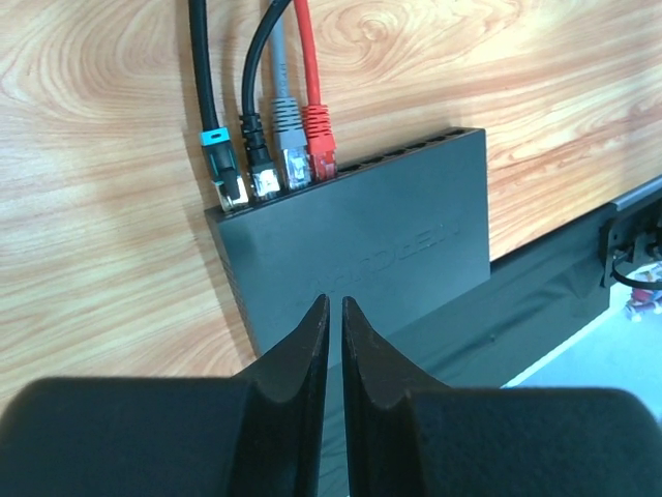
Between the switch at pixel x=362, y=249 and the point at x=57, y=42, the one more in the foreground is the point at x=57, y=42.
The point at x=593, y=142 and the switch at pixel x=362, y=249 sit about 245 millimetres from each other.
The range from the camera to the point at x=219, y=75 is 173 millimetres.
